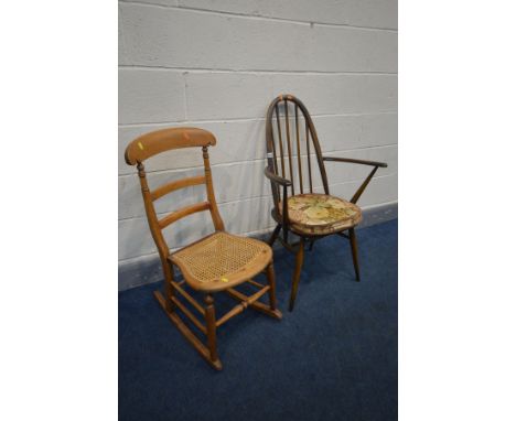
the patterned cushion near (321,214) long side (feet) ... 1.3
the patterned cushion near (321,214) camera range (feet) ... 6.3
